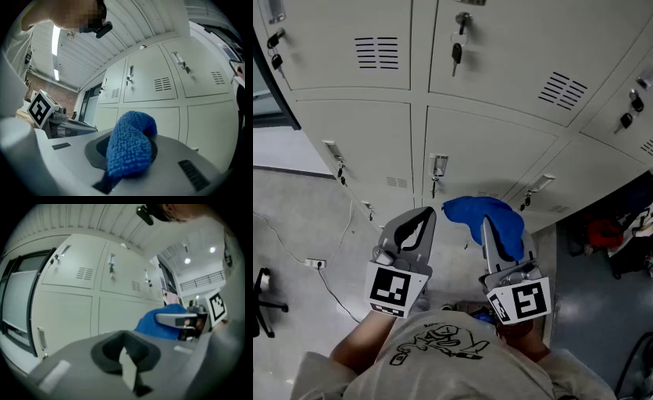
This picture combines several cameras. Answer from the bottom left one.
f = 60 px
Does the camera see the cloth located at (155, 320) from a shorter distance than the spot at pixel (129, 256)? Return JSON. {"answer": true}
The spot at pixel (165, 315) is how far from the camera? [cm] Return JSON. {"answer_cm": 12.1}
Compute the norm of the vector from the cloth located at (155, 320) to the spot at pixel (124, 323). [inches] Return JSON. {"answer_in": 6.3}
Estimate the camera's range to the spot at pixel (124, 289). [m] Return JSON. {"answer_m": 0.303}
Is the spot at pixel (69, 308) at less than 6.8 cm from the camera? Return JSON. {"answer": false}
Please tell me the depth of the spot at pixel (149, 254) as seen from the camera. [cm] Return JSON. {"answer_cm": 117.6}
